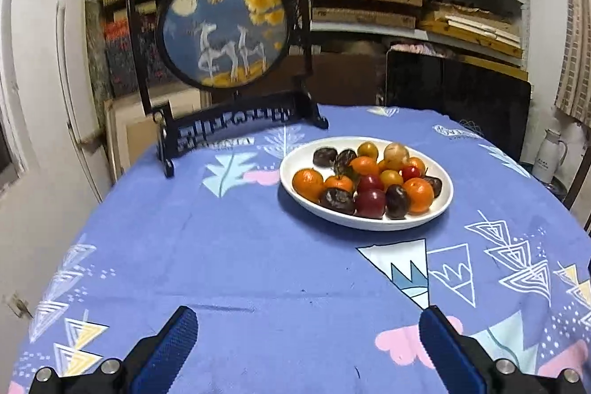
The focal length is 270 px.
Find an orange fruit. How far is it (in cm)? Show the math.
Location: (307, 182)
Endpoints: (293, 175), (322, 190)
Apparent span = √((322 − 293)² + (190 − 175)²) = 33 px
Actual span ≈ 4.1 cm
Distance = focal length × actual span / apparent span = 270 × 4.1 / 33 = 33.5 cm
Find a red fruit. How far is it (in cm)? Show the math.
Location: (372, 200)
Endpoints: (355, 203), (385, 203)
Apparent span = 385 − 355 = 30 px
Actual span ≈ 3.7 cm
Distance = focal length × actual span / apparent span = 270 × 3.7 / 30 = 33.3 cm
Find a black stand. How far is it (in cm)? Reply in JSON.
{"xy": [179, 134], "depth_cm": 50.8}
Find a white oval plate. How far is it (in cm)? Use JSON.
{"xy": [297, 158], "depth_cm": 43.6}
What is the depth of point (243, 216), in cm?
36.4
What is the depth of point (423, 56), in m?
1.062
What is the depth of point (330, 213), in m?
0.307
